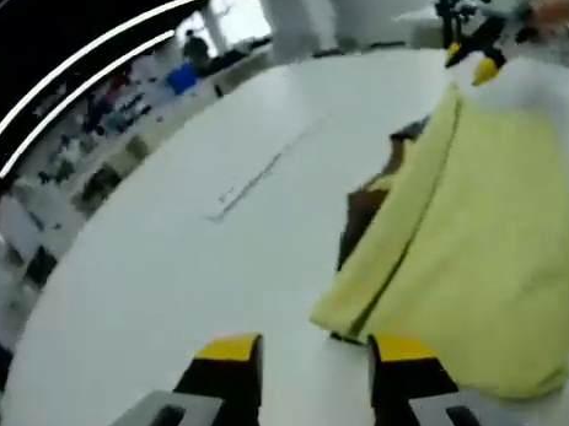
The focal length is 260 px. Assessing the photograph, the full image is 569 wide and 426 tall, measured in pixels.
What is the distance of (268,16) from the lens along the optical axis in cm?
342.3

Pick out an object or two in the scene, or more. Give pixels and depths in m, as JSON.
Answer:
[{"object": "white table", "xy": [155, 306], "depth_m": 0.265}, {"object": "yellow garment", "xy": [487, 244], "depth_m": 0.154}]

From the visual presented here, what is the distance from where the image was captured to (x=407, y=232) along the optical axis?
0.19 metres

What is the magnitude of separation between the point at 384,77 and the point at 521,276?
497 mm

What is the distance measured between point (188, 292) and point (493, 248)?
11.29 inches

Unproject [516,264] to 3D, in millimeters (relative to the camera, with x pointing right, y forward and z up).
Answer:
(165, 130, -35)

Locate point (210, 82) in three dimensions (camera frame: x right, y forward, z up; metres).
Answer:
(-0.700, 2.131, 1.193)

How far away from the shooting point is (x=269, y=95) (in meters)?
0.67

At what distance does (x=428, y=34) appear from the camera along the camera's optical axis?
142.7cm

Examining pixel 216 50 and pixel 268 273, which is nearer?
pixel 268 273

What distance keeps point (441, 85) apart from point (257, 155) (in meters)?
0.36

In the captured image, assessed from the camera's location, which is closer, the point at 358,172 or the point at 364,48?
the point at 358,172

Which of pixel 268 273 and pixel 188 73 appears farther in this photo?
pixel 188 73

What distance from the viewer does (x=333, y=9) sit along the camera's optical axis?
3.16 metres

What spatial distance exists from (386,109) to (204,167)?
335 mm

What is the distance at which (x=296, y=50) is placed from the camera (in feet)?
7.37

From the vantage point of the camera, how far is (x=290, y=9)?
308.3cm

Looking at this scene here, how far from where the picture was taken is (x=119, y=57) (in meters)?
3.94
